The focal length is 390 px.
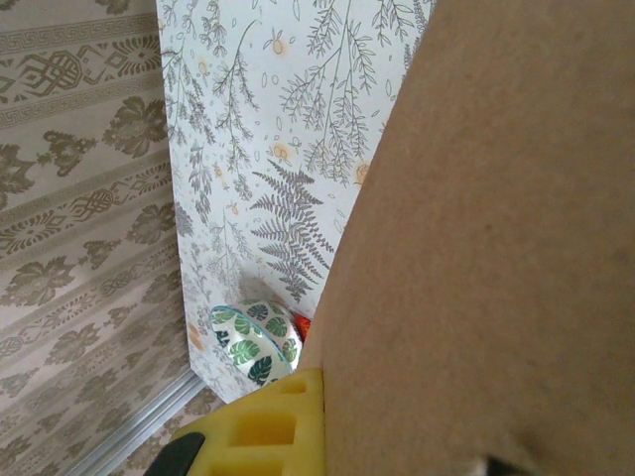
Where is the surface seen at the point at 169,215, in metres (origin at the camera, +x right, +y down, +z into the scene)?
(-0.197, -0.029, 0.504)

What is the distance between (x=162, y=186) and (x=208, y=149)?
12.8cm

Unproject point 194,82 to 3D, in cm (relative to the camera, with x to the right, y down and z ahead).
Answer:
(-10.8, -13.4, 33.2)

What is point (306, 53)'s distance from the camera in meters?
0.248

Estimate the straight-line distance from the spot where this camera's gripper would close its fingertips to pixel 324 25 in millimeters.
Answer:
212

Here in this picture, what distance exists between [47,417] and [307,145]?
568mm

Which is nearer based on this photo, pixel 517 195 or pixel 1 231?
pixel 517 195

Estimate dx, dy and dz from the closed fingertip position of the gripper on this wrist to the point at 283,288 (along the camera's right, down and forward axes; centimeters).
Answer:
(-4.1, 1.8, 31.9)

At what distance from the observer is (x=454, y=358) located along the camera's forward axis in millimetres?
49

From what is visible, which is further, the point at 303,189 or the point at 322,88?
the point at 303,189

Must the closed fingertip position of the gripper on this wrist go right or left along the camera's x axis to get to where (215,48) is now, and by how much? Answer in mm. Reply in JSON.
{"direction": "left", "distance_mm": 81}

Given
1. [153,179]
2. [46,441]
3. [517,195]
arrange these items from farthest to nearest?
1. [46,441]
2. [153,179]
3. [517,195]

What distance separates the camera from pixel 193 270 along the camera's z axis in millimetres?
537

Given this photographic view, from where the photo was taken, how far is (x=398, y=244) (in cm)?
6.8

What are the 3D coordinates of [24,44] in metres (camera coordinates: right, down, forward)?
(-0.211, -0.138, 0.274)

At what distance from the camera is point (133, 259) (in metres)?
0.500

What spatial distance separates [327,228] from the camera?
1.049ft

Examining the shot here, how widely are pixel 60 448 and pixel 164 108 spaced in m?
0.591

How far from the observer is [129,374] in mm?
665

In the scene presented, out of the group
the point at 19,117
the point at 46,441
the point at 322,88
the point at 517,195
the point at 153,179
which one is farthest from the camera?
the point at 46,441

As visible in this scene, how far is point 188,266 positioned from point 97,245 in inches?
5.03

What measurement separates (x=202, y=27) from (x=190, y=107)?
0.079m

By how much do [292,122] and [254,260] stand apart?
0.180 m

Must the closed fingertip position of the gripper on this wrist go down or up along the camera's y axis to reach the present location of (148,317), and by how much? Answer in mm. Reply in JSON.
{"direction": "down", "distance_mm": 91}

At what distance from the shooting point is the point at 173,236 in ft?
1.761

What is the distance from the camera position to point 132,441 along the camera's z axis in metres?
0.752
